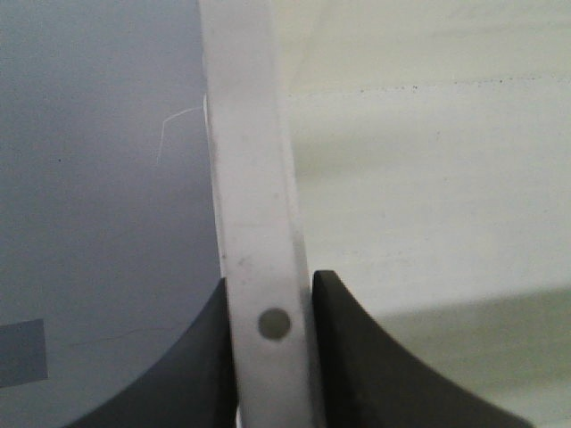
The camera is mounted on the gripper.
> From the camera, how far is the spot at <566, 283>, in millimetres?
329 millimetres
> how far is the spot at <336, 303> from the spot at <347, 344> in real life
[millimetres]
16 millimetres
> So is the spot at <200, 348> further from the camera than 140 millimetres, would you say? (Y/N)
N
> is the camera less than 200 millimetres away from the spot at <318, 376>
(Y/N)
Y
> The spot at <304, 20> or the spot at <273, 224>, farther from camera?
The spot at <304, 20>
